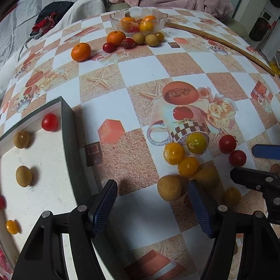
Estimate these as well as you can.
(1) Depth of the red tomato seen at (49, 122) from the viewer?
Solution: About 13.6 cm.
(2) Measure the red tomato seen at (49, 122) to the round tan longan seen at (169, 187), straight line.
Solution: About 15.6 cm.
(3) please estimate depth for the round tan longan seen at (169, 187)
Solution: About 10.9 cm.
